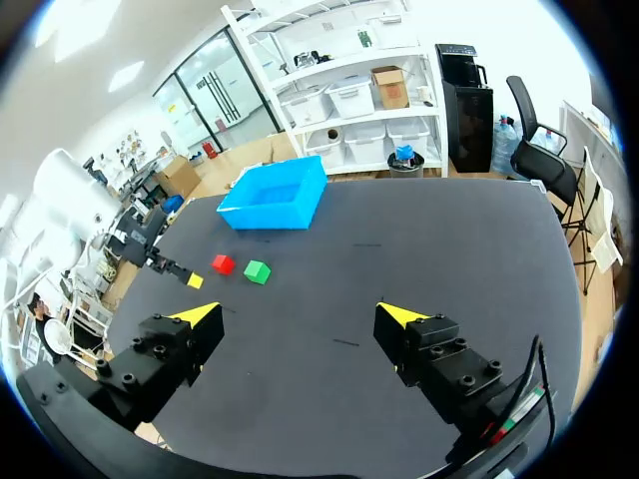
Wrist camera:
the surface at column 317, row 160 depth (from camera) (inches):
17
the cubes at column 223, row 262 depth (from camera) (inches):
16
the surface at column 334, row 167 depth (from camera) (inches):
64
the surface at column 176, row 79 depth (from camera) (inches):
108
the surface at column 158, row 121 depth (from camera) (inches):
134
the surface at column 431, row 94 depth (from camera) (inches):
40
d(the surface at column 334, row 167, the cubes at column 223, row 262) (inches):
56
how much farther the surface at column 267, row 195 is than the surface at column 333, row 271 (inches):
9
